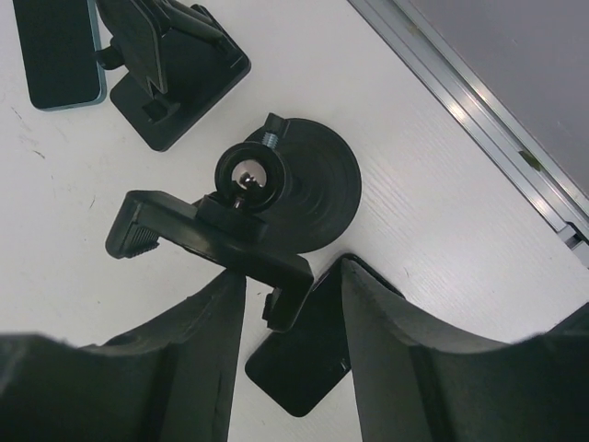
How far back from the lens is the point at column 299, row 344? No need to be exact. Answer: Roughly 308mm from the viewpoint.
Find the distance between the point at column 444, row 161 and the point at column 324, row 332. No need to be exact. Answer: 172mm or so.
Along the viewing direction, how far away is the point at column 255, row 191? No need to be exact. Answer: Roughly 133mm.
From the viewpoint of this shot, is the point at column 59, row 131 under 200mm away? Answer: No.
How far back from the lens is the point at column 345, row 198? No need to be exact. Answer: Estimated at 286mm.
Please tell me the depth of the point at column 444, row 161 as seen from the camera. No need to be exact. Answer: 288mm.
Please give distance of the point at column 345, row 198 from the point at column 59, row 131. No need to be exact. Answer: I'd say 265mm.
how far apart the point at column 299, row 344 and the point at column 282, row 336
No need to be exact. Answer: Close to 17mm.
